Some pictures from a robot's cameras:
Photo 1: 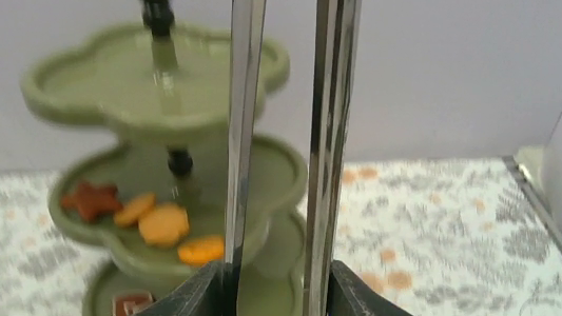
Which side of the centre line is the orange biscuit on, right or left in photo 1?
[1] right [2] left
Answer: 2
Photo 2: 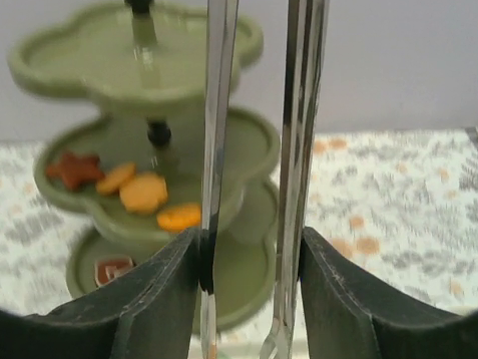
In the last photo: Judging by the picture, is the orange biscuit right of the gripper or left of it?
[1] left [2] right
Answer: 1
